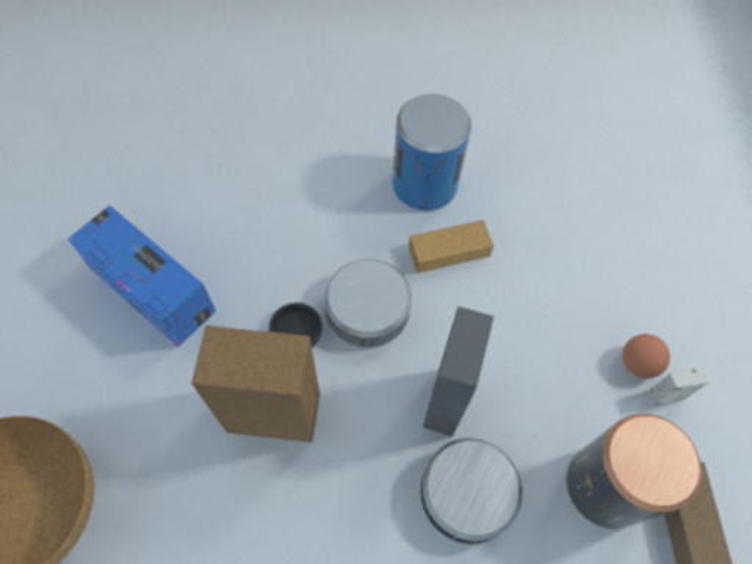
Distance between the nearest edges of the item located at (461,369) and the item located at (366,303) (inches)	2.0
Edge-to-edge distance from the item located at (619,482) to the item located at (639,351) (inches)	2.7
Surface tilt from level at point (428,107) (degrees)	0
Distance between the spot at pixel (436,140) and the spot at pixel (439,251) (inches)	4.5
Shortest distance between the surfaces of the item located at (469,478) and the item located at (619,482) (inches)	1.8
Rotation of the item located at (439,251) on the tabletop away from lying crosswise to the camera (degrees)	15
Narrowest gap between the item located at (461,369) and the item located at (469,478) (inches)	0.4
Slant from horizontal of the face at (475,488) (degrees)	0
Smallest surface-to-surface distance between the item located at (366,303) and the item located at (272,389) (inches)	2.2
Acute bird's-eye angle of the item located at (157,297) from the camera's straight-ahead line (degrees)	52
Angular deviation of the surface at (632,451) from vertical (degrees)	90
